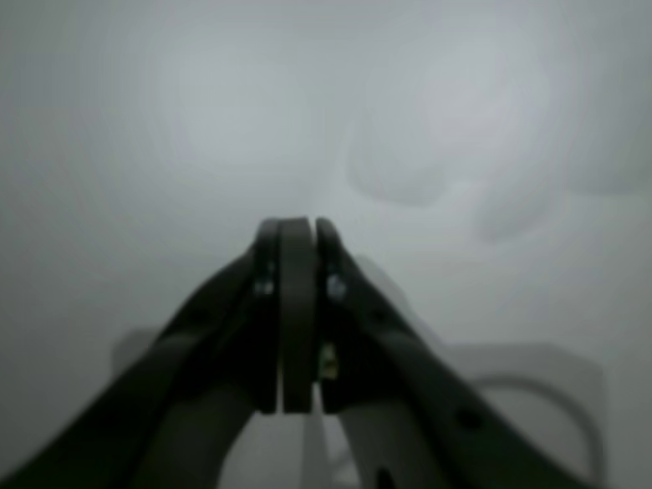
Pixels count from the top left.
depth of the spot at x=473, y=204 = 13.7 centimetres
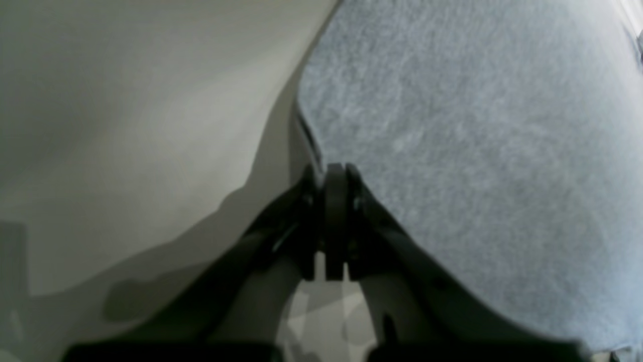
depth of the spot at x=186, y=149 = 9.8 centimetres
